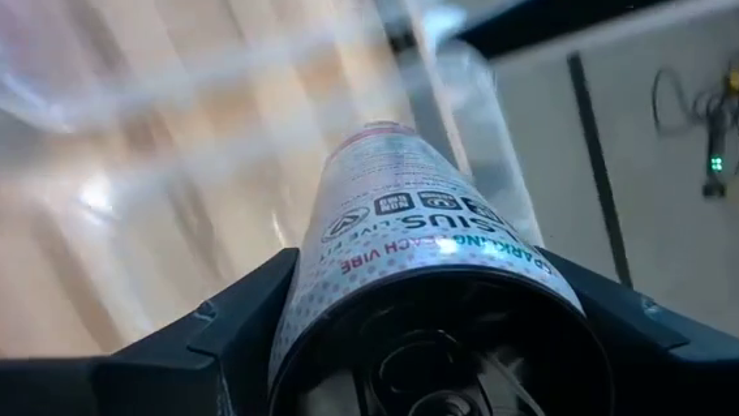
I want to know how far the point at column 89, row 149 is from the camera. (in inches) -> 12.8 in
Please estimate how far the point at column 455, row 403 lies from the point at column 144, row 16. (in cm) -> 36.1 cm
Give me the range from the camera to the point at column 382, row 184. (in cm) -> 9.7 cm
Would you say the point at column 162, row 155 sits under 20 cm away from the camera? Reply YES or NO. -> NO
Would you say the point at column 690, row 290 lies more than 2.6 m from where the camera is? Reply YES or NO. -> NO
